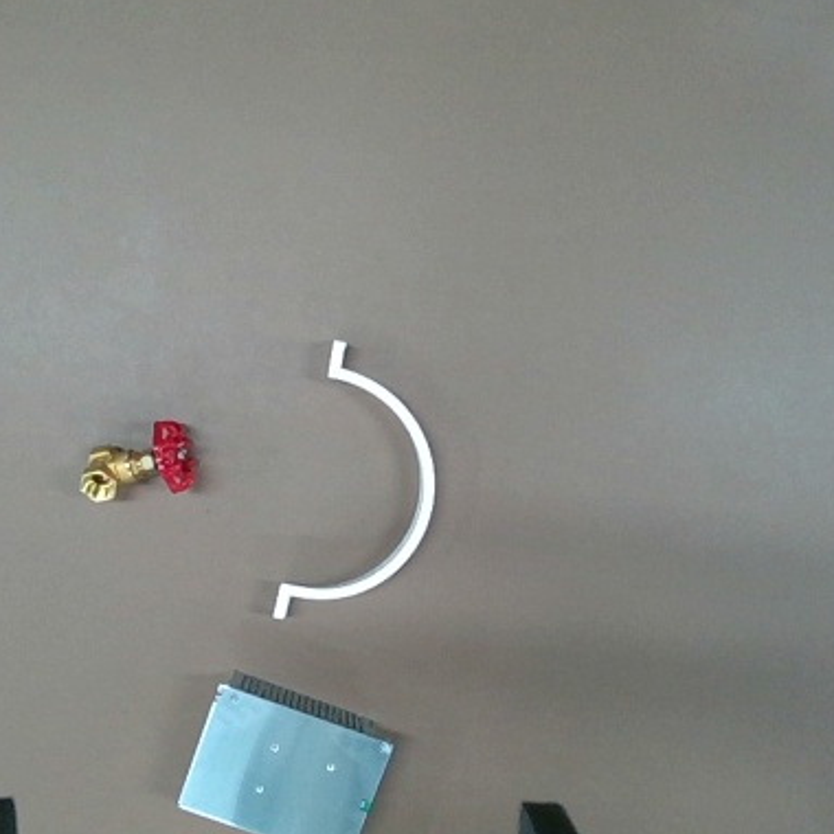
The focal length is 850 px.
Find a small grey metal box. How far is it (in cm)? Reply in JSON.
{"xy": [284, 771], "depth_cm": 60.3}
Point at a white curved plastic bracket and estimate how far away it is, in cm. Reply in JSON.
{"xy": [426, 481], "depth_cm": 59.2}
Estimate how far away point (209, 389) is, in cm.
60.5
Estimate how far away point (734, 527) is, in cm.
61.1
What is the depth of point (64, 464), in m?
0.614
